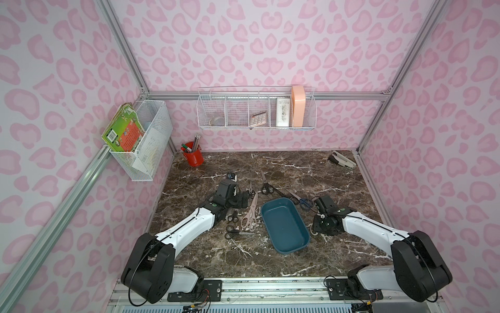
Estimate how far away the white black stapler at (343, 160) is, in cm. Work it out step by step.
Edge pixels: (332, 154), (354, 167)
Physical span ~ 14.3 cm
Span in pixels = sqrt((354 - 332)**2 + (167 - 154)**2) = 26 px
Focal length ~ 190 px
Distance from the camera = focal length * physical span / span in pixels = 190 * 14.3 / 26 = 104.5 cm
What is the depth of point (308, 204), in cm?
98.3
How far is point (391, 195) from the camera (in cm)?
101.2
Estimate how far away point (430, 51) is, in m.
0.766
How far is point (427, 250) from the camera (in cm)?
44.1
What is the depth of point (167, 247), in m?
0.439
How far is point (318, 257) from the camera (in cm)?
83.1
